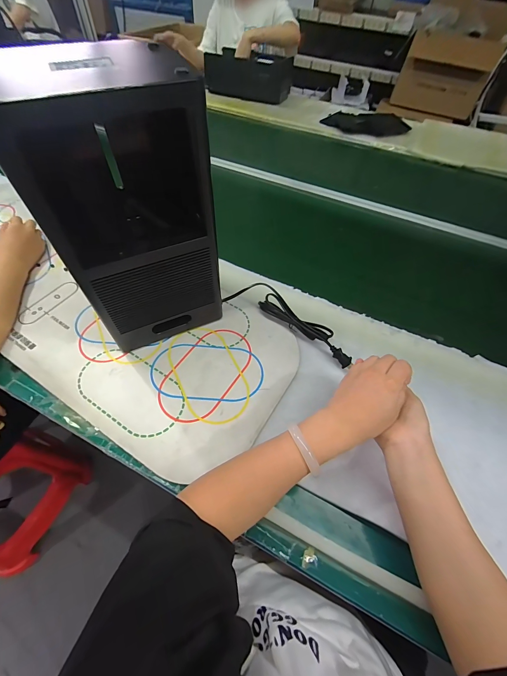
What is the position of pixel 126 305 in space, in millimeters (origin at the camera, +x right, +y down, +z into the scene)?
(-190, -47, 427)

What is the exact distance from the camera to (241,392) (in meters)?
0.466

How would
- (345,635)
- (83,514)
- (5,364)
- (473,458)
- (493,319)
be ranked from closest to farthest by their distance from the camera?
1. (345,635)
2. (473,458)
3. (5,364)
4. (493,319)
5. (83,514)

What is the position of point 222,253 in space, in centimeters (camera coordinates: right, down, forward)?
(-13.3, -36.2, 124.7)

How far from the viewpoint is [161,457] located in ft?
1.328

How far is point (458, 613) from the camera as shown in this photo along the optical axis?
287mm

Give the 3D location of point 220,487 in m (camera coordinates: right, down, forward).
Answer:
(-0.036, 0.163, 0.308)

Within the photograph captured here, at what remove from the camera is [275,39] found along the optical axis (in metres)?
1.361

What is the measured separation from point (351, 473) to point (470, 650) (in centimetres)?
18.3

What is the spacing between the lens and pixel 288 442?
326 mm

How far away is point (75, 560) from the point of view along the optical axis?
92.9 centimetres

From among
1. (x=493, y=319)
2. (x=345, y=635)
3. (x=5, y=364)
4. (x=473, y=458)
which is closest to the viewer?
(x=345, y=635)

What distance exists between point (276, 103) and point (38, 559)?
201.9 centimetres

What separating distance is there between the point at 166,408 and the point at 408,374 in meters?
0.349

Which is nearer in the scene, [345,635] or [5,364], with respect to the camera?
[345,635]

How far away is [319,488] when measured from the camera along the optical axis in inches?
15.46

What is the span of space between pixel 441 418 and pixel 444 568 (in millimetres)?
227

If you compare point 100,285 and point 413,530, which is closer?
point 413,530

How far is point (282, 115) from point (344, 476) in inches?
57.97

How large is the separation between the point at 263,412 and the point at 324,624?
0.834 ft

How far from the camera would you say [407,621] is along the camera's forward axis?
0.324 meters

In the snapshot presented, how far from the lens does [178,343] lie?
51.4 cm
